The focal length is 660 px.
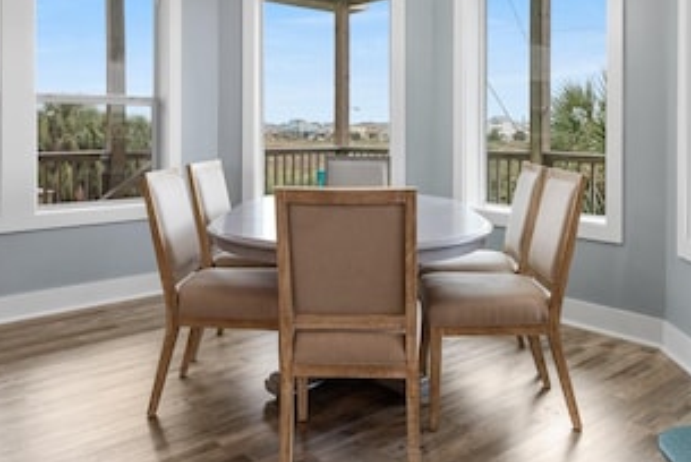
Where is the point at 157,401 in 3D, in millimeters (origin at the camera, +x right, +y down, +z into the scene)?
(-711, 634, 2617)

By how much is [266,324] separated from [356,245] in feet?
2.12

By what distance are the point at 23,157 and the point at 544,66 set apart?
3.14 meters

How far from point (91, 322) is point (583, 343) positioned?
8.72ft

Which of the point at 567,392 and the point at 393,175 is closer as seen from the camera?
the point at 567,392

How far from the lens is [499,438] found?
2442 millimetres

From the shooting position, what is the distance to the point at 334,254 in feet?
6.52

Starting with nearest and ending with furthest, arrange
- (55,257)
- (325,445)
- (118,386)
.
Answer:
(325,445)
(118,386)
(55,257)

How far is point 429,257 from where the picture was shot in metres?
2.33

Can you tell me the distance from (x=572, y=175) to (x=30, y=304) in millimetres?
3069

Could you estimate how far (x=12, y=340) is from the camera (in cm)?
350

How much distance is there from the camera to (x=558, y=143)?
13.1ft

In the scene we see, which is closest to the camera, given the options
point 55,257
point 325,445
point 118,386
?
point 325,445

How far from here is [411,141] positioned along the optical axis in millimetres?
4404

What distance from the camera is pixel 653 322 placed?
11.3 feet

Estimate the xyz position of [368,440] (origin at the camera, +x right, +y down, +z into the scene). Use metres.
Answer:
(0.08, 0.72, 2.43)

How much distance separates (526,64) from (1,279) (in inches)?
132

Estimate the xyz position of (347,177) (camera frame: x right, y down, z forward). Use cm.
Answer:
(2, -32, 383)

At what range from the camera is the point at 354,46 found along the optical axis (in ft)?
15.1

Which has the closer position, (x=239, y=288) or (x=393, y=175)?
(x=239, y=288)

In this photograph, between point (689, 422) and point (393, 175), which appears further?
point (393, 175)

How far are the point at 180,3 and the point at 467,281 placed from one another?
2858 mm

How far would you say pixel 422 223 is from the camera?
2630 mm
